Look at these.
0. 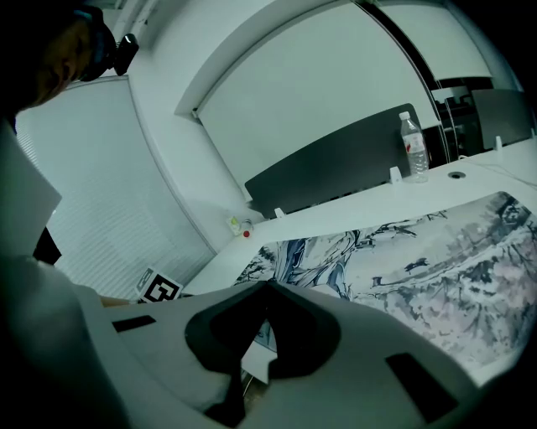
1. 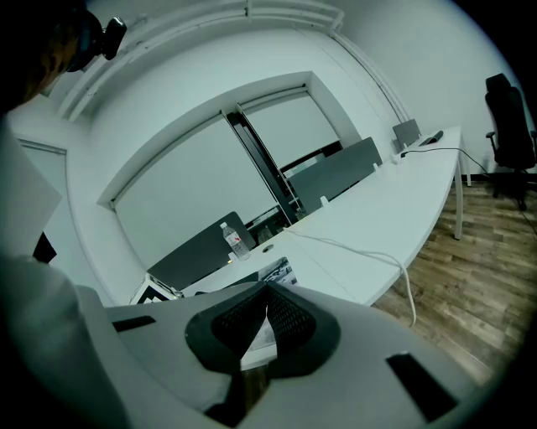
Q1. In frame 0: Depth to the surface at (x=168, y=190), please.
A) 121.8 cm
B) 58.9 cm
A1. B)

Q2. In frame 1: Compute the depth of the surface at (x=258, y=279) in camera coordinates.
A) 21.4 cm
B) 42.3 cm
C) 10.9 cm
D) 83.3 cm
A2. B)

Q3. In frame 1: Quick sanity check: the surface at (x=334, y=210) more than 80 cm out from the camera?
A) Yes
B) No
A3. B)

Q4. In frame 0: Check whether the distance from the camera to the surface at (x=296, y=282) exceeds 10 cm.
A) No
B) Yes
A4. B)

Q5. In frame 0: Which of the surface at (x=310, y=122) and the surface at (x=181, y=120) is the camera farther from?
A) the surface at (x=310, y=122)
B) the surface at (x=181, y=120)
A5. B)

